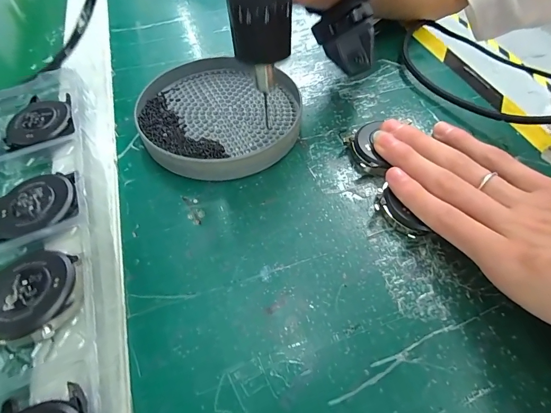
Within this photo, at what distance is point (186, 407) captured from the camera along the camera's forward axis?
0.140 m

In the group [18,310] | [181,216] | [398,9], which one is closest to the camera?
[18,310]

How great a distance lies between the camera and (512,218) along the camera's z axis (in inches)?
6.07

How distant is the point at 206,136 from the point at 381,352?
0.169 meters

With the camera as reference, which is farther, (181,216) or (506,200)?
(181,216)

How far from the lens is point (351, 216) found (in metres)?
0.195

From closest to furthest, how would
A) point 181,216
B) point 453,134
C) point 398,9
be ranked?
1. point 181,216
2. point 453,134
3. point 398,9

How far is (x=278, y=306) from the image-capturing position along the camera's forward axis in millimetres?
163

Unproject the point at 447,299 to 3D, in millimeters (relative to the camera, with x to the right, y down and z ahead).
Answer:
(88, 48, 164)

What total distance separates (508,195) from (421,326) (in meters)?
0.083

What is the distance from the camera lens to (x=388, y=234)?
0.613 ft

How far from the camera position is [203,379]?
0.145 meters

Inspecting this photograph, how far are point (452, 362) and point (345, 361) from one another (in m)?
0.049

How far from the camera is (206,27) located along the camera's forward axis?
32.9 centimetres

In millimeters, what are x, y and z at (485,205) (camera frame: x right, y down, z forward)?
(109, -1, 165)

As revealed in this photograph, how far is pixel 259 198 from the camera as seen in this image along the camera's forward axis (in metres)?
0.205

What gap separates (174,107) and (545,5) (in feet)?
1.207

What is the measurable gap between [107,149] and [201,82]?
0.287ft

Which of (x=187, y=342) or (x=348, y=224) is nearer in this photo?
(x=187, y=342)

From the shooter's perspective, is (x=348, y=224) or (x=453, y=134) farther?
(x=453, y=134)

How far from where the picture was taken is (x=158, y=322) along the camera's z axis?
16.1 centimetres

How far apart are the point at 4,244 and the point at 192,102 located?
0.477 ft

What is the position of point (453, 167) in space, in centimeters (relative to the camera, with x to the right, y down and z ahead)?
(10.3, -2.3, 18.4)
